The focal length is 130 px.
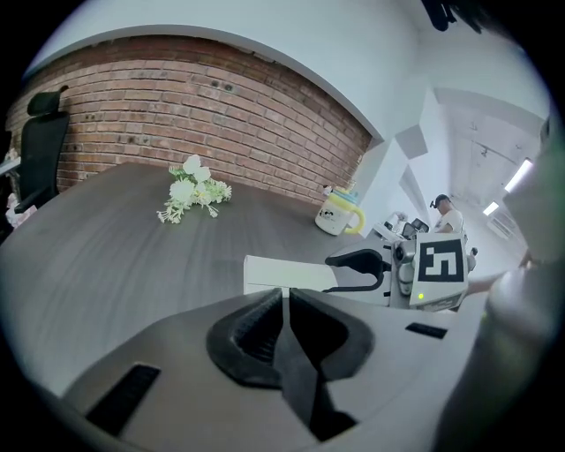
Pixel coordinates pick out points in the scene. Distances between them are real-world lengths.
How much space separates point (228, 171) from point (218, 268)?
645mm

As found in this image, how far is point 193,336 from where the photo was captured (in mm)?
40

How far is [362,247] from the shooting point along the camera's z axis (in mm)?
202

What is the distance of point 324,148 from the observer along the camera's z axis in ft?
2.613

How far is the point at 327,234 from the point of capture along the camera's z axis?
0.475m

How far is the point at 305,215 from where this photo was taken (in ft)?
1.845

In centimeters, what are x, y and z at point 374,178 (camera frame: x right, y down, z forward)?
(67.6, -34.1, 84.6)

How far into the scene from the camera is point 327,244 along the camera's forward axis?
1.329ft

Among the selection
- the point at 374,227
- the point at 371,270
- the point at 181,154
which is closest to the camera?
the point at 371,270

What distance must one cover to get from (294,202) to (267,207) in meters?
0.223

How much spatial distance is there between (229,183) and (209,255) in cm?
44.1

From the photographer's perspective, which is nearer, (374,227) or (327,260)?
(327,260)

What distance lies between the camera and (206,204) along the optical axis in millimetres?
320

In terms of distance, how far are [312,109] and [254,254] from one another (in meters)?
0.862

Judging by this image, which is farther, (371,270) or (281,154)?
(281,154)

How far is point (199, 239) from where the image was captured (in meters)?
0.221

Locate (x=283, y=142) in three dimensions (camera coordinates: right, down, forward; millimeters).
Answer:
(3, -475, 698)

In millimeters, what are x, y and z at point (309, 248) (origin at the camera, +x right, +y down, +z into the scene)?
(69, 63, 345)

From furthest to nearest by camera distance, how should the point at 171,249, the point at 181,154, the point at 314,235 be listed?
the point at 181,154 → the point at 314,235 → the point at 171,249

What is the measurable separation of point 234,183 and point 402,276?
0.635 meters

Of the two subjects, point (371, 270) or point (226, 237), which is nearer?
point (371, 270)

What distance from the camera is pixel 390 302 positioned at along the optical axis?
126 millimetres

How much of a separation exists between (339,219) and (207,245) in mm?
419
